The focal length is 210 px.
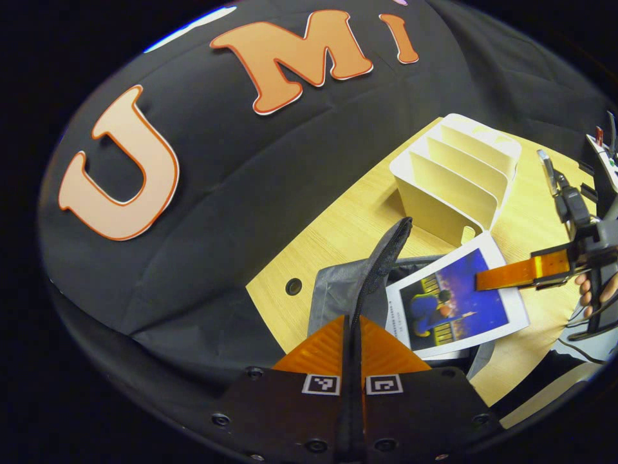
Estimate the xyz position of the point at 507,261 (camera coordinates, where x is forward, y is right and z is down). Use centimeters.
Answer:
(31.5, 46.8, 8.0)

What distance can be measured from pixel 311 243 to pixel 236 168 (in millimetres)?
348

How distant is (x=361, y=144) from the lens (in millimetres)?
583

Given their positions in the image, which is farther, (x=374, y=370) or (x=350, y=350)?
(x=350, y=350)

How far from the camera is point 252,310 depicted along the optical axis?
68.7 centimetres

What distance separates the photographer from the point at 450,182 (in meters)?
0.375

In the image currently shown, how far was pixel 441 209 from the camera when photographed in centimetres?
35.2

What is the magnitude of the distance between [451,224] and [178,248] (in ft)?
2.123

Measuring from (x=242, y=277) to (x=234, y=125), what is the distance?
0.511m

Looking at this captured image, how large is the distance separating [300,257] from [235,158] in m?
0.381

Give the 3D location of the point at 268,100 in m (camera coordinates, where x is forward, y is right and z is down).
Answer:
(0.350, -0.102, -0.315)

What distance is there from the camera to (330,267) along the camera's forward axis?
0.537 meters

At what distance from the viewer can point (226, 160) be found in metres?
0.399

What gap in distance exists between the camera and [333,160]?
571 mm

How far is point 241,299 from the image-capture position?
2.280 feet

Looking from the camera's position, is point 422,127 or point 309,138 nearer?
point 309,138

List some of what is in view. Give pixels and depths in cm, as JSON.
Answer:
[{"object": "grey schoolbag", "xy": [330, 290], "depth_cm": 49.5}]

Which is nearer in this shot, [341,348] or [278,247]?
[341,348]
